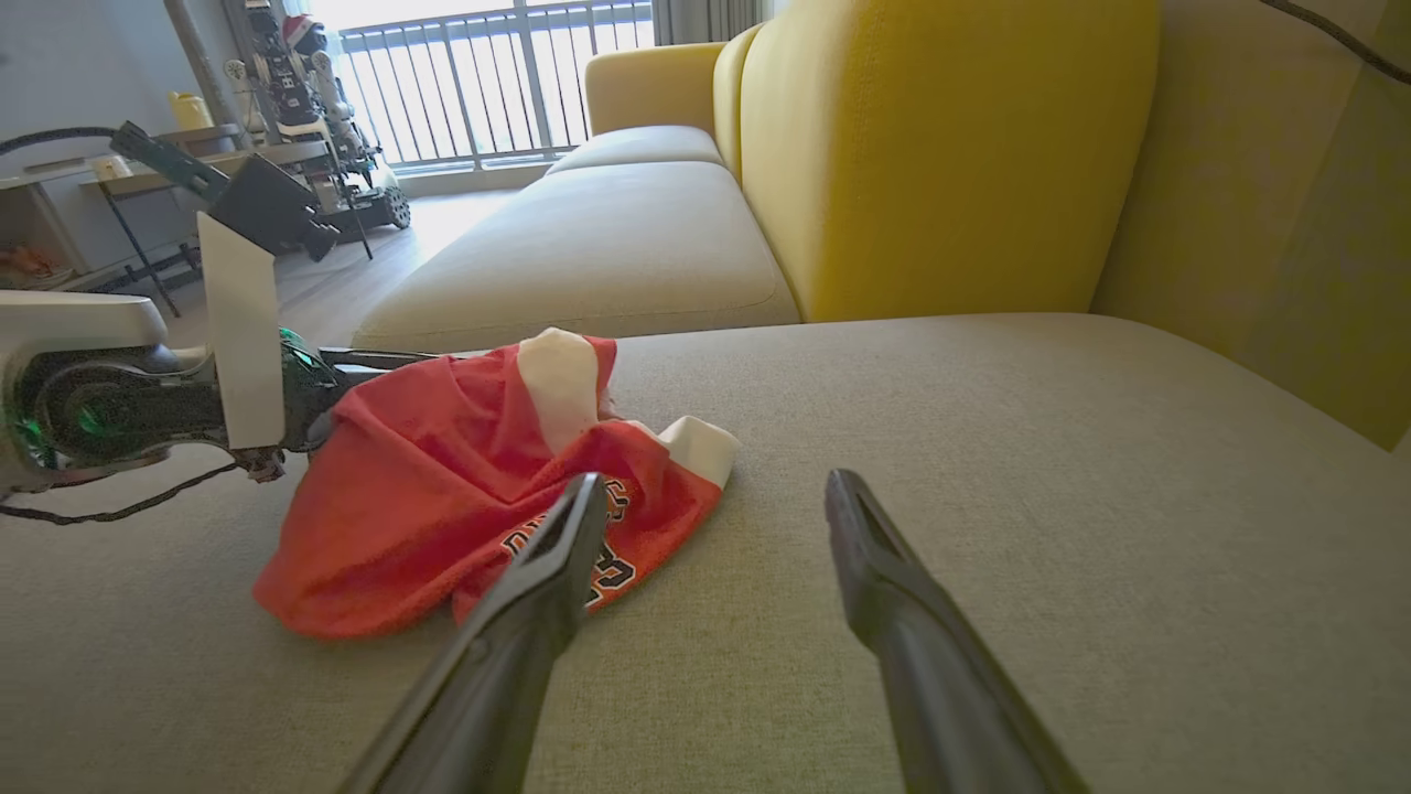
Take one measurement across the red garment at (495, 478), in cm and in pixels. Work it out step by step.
Physical size ≈ 19.3 cm
Edges: (293, 501), (734, 451)
Size in pixels = √((734 - 293)² + (501 - 451)²) = 444 px
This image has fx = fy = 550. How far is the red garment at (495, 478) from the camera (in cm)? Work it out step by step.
Distance from the camera = focal length × physical size / size in pixels = 550 × 19.3 / 444 = 23.9 cm
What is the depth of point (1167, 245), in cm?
51.2
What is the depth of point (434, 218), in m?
3.015
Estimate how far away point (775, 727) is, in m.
0.186
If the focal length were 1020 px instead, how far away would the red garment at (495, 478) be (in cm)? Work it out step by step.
Distance from the camera = focal length × physical size / size in pixels = 1020 × 19.3 / 444 = 44.3 cm
